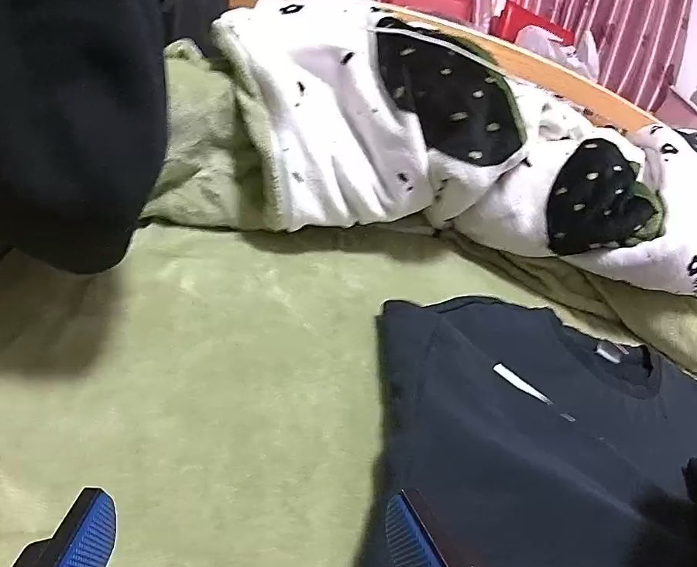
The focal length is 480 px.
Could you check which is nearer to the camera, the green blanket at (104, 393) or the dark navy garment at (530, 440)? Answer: the green blanket
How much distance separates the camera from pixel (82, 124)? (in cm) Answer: 18.4 centimeters
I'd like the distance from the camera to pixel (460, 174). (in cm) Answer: 42.8 centimeters
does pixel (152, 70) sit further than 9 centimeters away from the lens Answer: yes
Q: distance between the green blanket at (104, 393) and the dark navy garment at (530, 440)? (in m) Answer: 0.287 meters
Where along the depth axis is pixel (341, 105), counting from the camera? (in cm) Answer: 42.8 centimeters
